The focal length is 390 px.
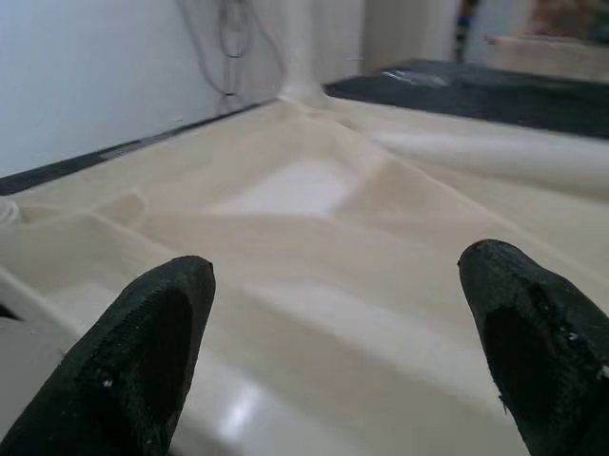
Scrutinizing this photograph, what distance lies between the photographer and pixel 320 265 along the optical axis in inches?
7.78

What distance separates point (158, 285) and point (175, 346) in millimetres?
13

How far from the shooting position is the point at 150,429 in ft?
0.23

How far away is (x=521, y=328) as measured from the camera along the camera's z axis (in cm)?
7.3

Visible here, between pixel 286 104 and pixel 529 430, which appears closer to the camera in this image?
pixel 529 430

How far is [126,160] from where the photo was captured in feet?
0.90

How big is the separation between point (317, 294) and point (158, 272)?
0.10 meters

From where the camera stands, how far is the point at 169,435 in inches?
3.00

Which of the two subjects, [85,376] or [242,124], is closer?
[85,376]

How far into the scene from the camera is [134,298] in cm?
7.4

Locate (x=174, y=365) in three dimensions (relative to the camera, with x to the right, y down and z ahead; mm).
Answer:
(-27, 28, 77)

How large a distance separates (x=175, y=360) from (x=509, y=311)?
0.220 feet

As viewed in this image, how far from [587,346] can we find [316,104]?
16.65 inches

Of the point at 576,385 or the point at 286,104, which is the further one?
the point at 286,104

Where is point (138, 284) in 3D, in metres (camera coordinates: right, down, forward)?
(-0.036, 0.012, 0.081)

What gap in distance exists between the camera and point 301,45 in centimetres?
41.2

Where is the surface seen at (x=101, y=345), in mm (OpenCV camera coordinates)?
(-34, 20, 63)

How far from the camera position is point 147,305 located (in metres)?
0.07

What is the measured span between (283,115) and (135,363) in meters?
0.38

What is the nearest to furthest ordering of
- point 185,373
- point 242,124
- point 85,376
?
1. point 85,376
2. point 185,373
3. point 242,124

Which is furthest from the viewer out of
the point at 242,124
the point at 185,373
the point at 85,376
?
the point at 242,124

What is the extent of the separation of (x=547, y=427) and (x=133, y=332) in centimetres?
7.3

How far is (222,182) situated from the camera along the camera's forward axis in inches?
11.85
